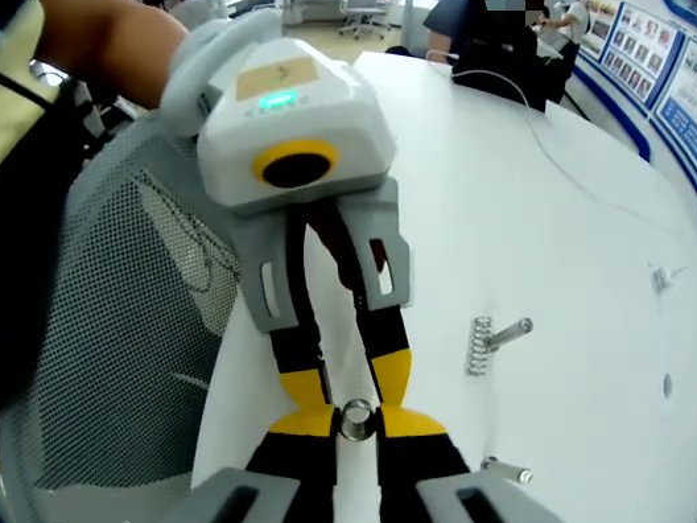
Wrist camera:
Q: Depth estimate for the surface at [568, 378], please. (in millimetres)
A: 194 mm
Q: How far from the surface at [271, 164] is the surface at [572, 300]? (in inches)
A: 12.7 in
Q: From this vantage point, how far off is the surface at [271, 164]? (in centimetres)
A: 7.9 cm
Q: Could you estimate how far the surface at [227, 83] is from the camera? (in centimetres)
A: 7.2 cm
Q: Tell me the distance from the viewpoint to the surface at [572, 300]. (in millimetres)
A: 235 mm
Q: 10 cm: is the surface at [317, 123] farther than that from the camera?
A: no
